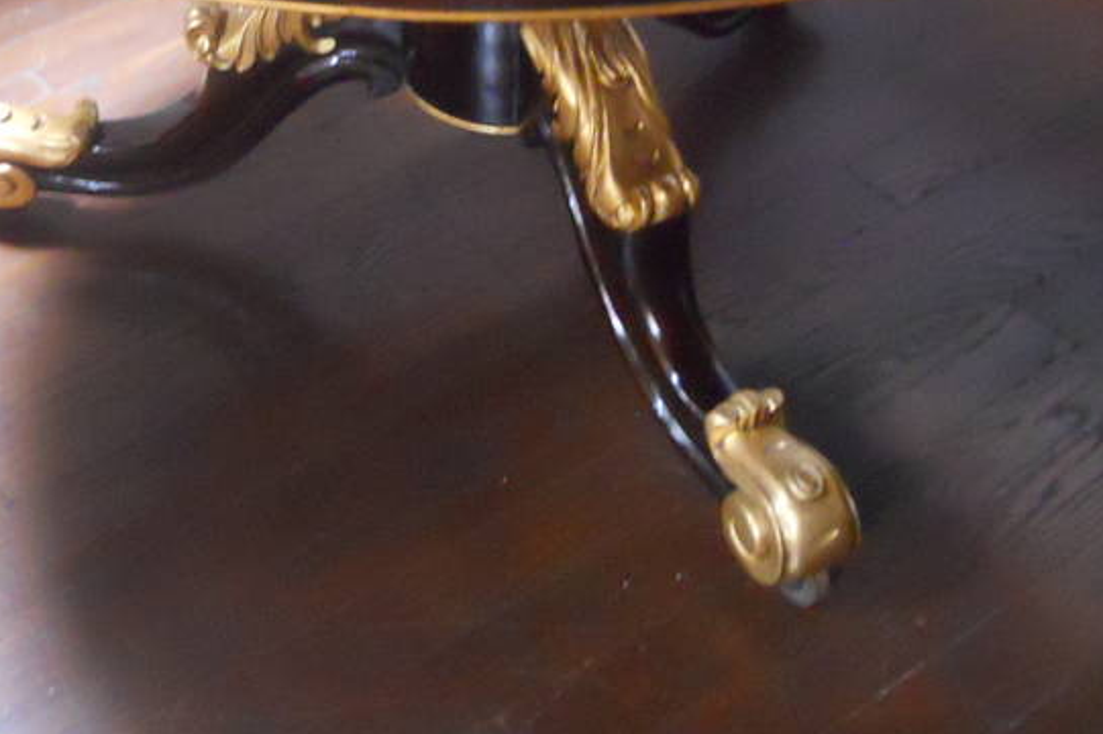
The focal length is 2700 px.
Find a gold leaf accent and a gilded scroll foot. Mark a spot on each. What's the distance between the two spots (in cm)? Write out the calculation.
Gold leaf accent: at (612, 121), depth ≈ 207.4 cm
Gilded scroll foot: at (779, 496), depth ≈ 199.4 cm
Offset in the image plane ≈ 30.0 cm
Depth offset = 207.4 − 199.4 = 8.0 cm
Straight-line distance = √(offset in the image plane² + depth offset²) = √(30.0² + 8.0²) = 31.0 cm
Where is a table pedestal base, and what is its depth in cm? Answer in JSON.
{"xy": [496, 98], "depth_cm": 217.5}
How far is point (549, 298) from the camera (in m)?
2.315
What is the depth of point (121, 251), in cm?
239.5
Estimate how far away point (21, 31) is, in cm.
271.5
